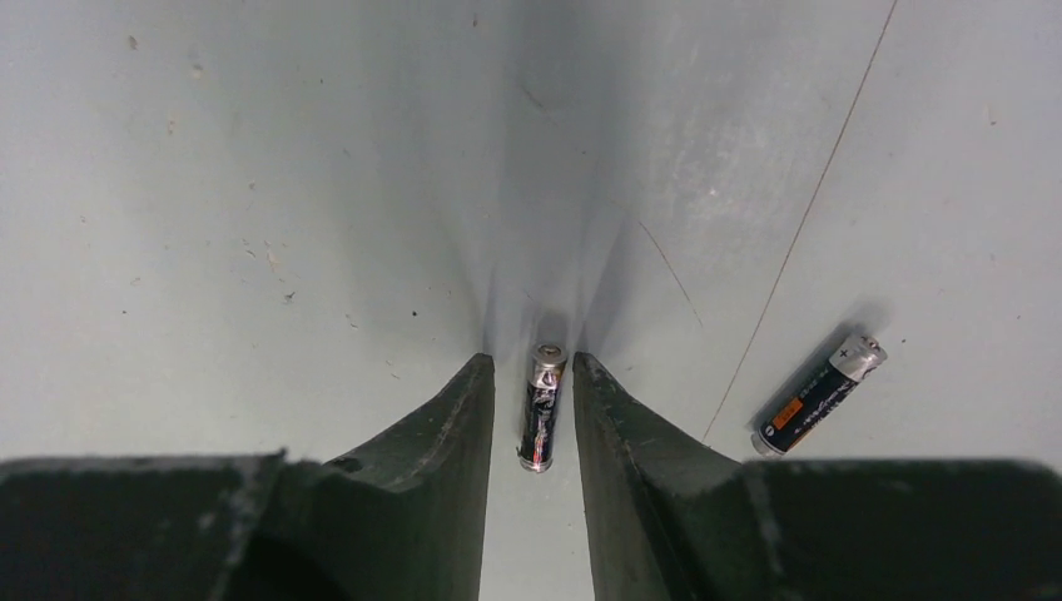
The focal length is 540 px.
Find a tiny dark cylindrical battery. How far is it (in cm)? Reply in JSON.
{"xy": [860, 356], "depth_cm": 13.5}
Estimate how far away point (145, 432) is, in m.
0.18
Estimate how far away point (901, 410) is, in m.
0.15
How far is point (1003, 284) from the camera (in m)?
0.13
